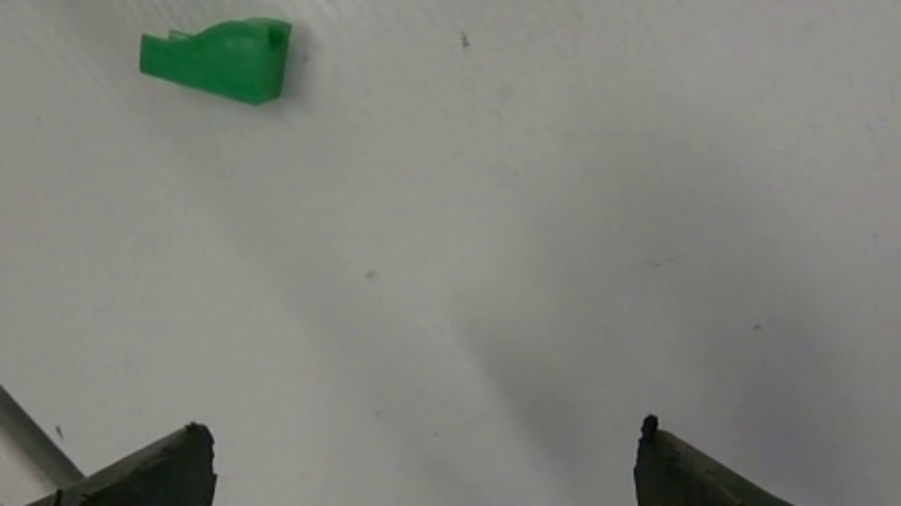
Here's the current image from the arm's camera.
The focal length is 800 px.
Along the tool's pointing axis, how far past the tip is the green lego at (215, 59)?
A. 0.147m
B. 0.063m
C. 0.096m
D. 0.041m
Answer:
C.
The green lego at (215, 59), relative to the gripper: left side or right side?
A. left
B. right
Answer:
A.
